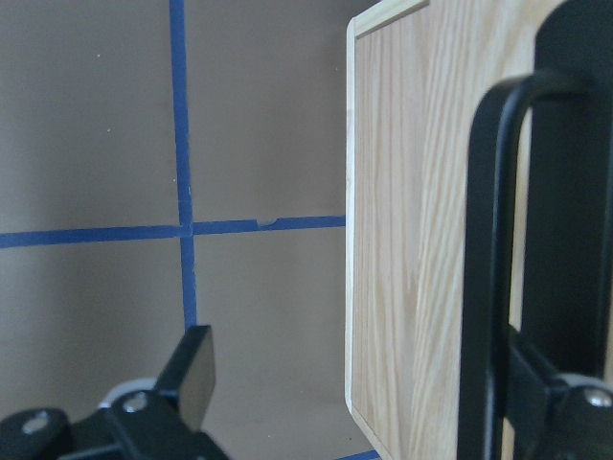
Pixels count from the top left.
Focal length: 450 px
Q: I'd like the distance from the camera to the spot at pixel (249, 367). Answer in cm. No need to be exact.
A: 38 centimetres
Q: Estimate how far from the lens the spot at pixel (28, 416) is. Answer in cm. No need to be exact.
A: 9 centimetres
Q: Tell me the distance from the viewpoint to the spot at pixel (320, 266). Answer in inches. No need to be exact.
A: 15 inches
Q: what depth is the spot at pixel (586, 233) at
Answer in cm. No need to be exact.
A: 13 centimetres
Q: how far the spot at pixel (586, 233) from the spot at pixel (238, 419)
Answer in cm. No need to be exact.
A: 33 centimetres
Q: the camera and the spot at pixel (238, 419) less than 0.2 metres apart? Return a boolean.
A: False
